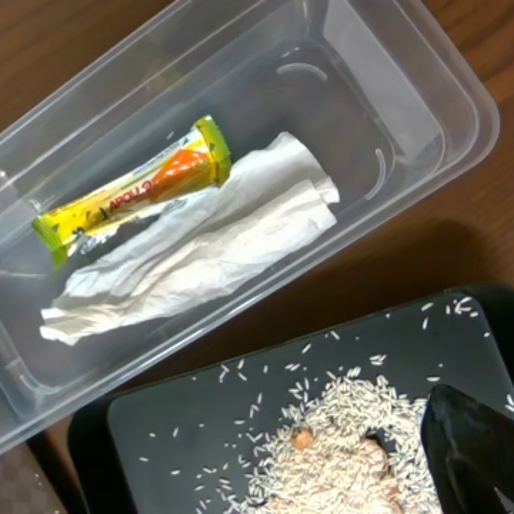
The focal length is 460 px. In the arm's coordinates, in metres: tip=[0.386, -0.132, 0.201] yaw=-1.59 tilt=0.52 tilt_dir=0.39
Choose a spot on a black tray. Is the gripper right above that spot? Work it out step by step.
Black tray: at (486, 350)
Going straight down, the gripper lands at: (261, 322)
Offset right in the picture ~ 0.130 m
Offset up in the picture ~ -0.012 m
Picture right, in the arm's axes = (cos(yaw), sin(yaw)) = (cos(-1.59), sin(-1.59)) = (-0.019, -1.000)
Picture up, in the arm's axes = (-sin(yaw), cos(yaw)) = (1.000, -0.019)
Move = offset right * picture right + offset up * picture up = 0.130 * (-0.019, -1.000) + (-0.012) * (1.000, -0.019) = (-0.014, -0.130) m
New position = tip + move = (0.386, -0.132) + (-0.014, -0.130) = (0.372, -0.262) m
Length of the move = sqrt((-0.014)**2 + (-0.130)**2) = 0.131 m
Lined up (within 0.02 m)? 0.131 >= 0.02, so no
